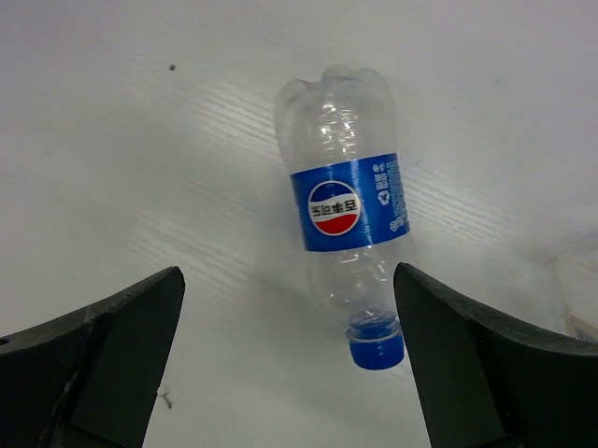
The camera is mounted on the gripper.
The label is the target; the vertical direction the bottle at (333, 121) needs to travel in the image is down.
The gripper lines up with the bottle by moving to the right.
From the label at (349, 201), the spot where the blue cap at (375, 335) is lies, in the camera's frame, 0.7 inches to the right, 2.8 inches down and 1.0 inches forward.
